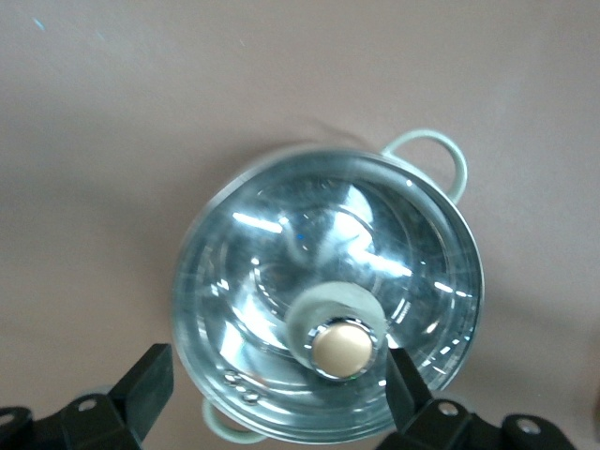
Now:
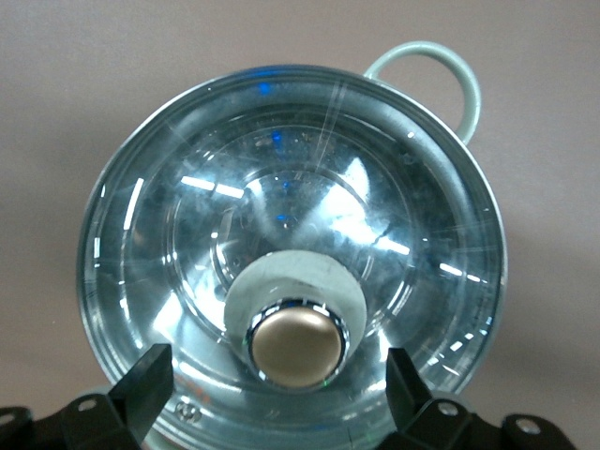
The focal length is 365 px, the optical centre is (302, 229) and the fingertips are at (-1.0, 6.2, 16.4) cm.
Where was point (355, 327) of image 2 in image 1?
[379, 336]
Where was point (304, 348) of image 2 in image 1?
[347, 350]
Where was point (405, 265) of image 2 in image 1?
[407, 283]
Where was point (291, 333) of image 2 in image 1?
[339, 340]
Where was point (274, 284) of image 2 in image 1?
[323, 306]
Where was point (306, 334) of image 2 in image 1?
[348, 340]
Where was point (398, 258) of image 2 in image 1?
[401, 280]
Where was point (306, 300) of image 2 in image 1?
[346, 317]
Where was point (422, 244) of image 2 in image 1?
[420, 266]
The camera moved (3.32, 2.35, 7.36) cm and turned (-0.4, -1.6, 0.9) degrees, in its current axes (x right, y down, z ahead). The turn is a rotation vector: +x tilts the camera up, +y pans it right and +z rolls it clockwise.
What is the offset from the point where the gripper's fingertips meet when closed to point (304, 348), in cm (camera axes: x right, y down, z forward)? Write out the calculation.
In image 1: (347, 350)
Lens distortion: small
Without the rotation = (347, 350) rotated by (0.4, 1.6, -0.9) degrees = (359, 347)
Shift in x = 359 - 304 = 55 px
Pixels from centre = 359 - 302 = 57 px
Depth = (focal length * move right - pixels from centre * move ahead) / shift = (365 * 3.32 - 57 * 7.36) / 55 = (1211.8 - 419.52) / 55 = 792.28 / 55 = 14.4 cm
Right of the camera = (x - centre x) * depth / focal length = (304 - 302) * 14.4 / 365 = 0.1 cm
Down from the camera = (y - centre y) * depth / focal length = (348 - 229) * 14.4 / 365 = 4.7 cm
Offset = (right, down, depth) - fingertips = (0.1, 4.7, 14.4) - (-1.0, 6.2, 16.4) = (1.1, -1.5, -2.0) cm
If I closed now, would that point be between the fingertips? maybe
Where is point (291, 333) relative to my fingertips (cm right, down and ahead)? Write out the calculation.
In image 1: (339, 340)
Lens distortion: small
Without the rotation = (339, 340) rotated by (0.4, 1.6, -0.9) degrees = (351, 337)
Shift in x = 351 - 291 = 60 px
Pixels from centre = 351 - 302 = 49 px
Depth = (focal length * move right - pixels from centre * move ahead) / shift = (365 * 3.32 - 49 * 7.36) / 60 = (1211.8 - 360.64) / 60 = 851.16 / 60 = 14.2 cm
Right of the camera = (x - centre x) * depth / focal length = (291 - 302) * 14.2 / 365 = -0.4 cm
Down from the camera = (y - centre y) * depth / focal length = (333 - 229) * 14.2 / 365 = 4.0 cm
Offset = (right, down, depth) - fingertips = (-0.4, 4.0, 14.2) - (-1.0, 6.2, 16.4) = (0.6, -2.2, -2.2) cm
If I closed now, would that point be between the fingertips? no
